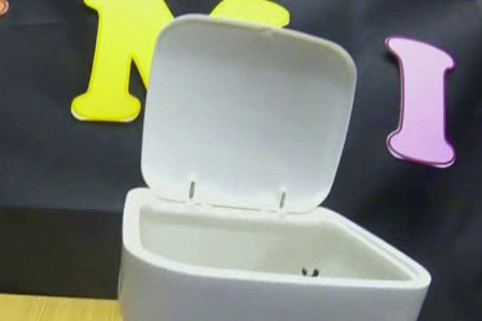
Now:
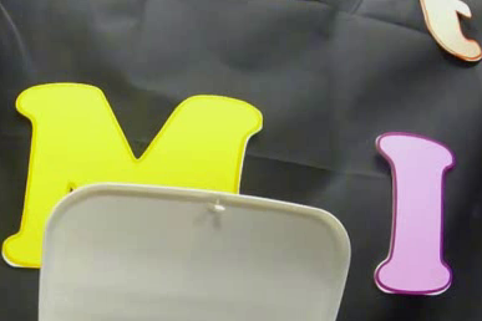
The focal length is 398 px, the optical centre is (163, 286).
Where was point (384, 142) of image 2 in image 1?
[392, 42]
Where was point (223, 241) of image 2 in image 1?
[271, 59]
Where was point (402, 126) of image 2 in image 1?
[409, 33]
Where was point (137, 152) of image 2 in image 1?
hidden
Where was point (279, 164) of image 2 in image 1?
hidden
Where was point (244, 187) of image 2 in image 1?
hidden
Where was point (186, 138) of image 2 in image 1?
hidden
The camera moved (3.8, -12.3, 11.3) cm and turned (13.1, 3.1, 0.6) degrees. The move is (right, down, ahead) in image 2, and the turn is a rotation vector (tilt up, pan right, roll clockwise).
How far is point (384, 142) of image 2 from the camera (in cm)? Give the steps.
Same point in image 1: (392, 42)
Lens distortion: too large to triangulate
Depth by eye ≈ 52.1 cm
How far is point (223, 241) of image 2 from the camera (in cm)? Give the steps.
Same point in image 1: (271, 59)
Lens distortion: too large to triangulate
Depth by eye ≈ 21.2 cm
